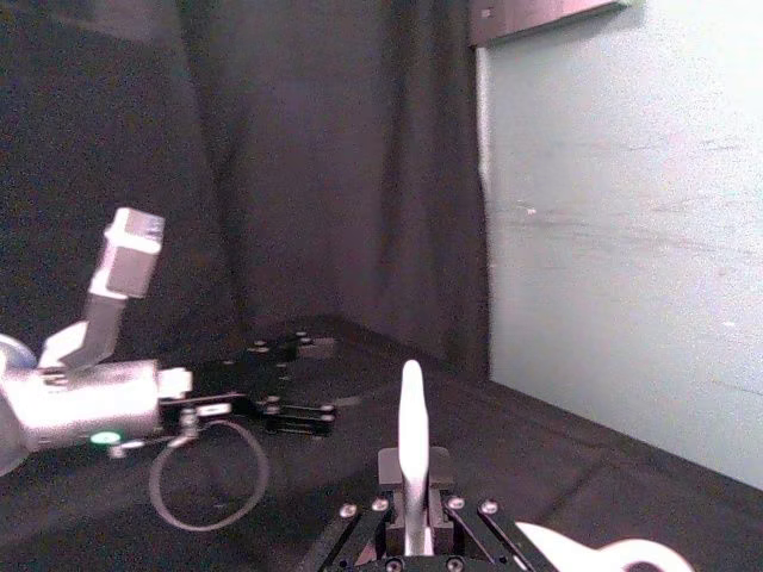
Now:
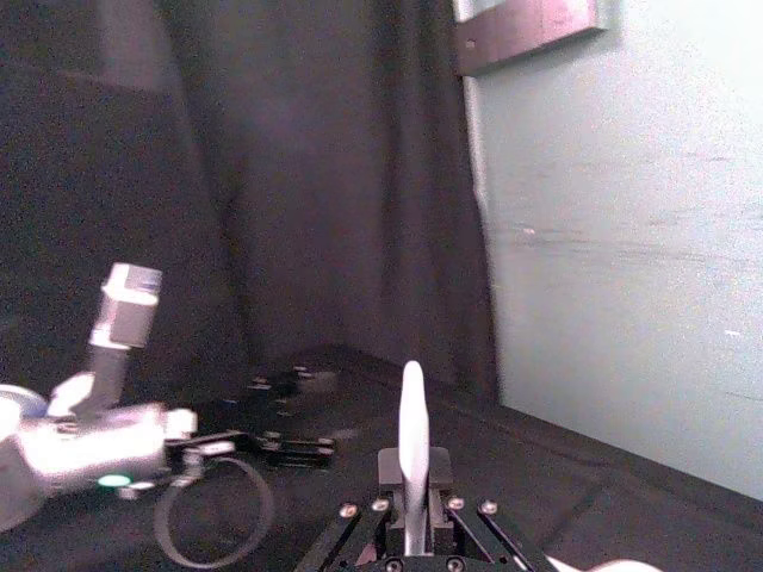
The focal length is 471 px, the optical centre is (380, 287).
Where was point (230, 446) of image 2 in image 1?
[227, 408]
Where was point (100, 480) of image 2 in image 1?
[91, 437]
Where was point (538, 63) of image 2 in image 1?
[555, 37]
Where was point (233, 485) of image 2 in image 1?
[228, 448]
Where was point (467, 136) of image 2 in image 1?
[476, 109]
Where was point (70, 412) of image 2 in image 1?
[60, 364]
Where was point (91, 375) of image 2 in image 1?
[84, 326]
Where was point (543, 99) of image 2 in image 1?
[557, 75]
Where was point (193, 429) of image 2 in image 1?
[189, 389]
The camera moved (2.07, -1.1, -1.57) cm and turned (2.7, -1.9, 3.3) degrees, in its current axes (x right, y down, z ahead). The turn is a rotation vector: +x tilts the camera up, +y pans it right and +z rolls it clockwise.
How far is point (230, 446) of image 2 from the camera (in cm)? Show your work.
Same point in image 1: (227, 408)
Lens distortion: small
Without the rotation = (227, 408) rotated by (-2.7, 1.9, -3.3) degrees = (250, 439)
Parallax in x = 250 - 230 = 20 px
Pixels from centre = 250 - 380 = -130 px
Depth = (focal length * move right - pixels from centre * move ahead) / parallax = (471 * 2.07 - (-130) * (-1.57)) / 20 = (974.97 - 204.1) / 20 = 770.87 / 20 = 38.5 cm
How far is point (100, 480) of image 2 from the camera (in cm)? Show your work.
Same point in image 1: (91, 437)
Lens distortion: small
Without the rotation = (91, 437) rotated by (-2.7, 1.9, -3.3) degrees = (117, 475)
Parallax in x = 117 - 100 = 17 px
Pixels from centre = 117 - 380 = -263 px
Depth = (focal length * move right - pixels from centre * move ahead) / parallax = (471 * 2.07 - (-263) * (-1.57)) / 17 = (974.97 - 412.91) / 17 = 562.06 / 17 = 33.1 cm
